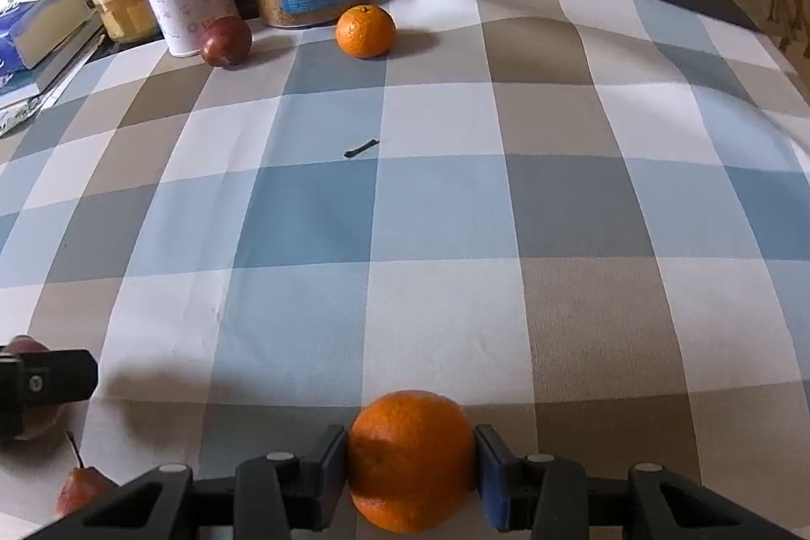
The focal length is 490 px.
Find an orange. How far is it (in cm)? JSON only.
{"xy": [410, 451], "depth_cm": 12.1}
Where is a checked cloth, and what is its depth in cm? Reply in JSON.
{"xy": [605, 230], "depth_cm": 21.1}
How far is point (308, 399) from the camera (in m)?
0.183
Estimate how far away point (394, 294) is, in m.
0.202
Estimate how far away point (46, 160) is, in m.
0.280
